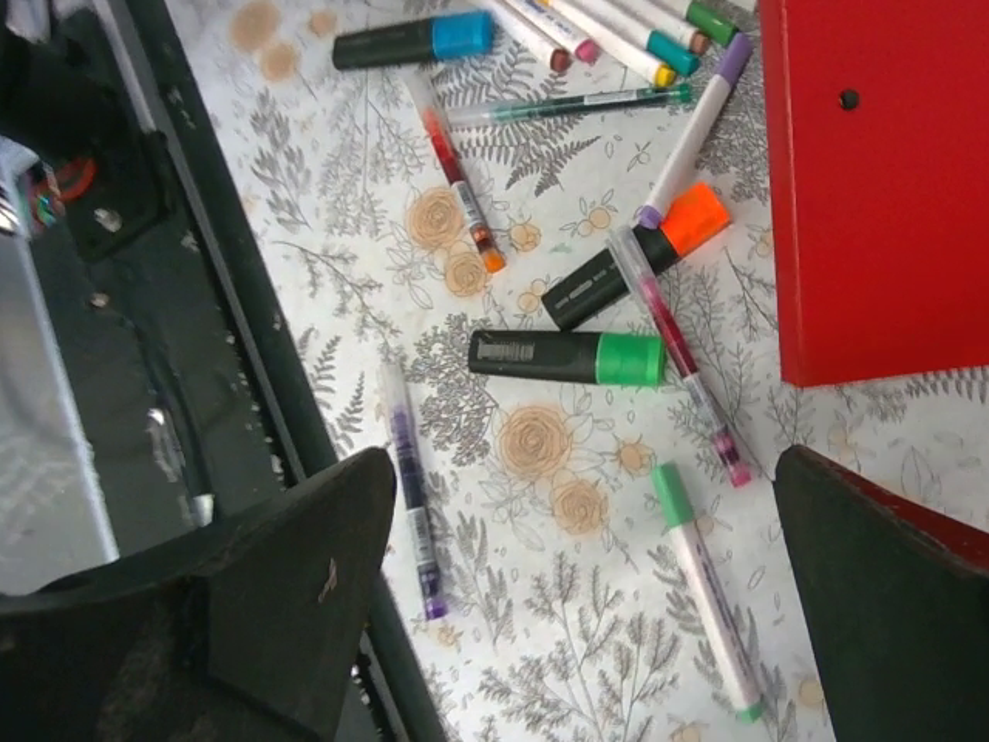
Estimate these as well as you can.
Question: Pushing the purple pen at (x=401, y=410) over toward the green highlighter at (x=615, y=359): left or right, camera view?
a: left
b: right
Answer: b

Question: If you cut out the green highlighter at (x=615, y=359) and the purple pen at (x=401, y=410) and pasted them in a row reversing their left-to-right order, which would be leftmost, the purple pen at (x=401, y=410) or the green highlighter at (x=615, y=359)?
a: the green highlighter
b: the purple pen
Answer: a

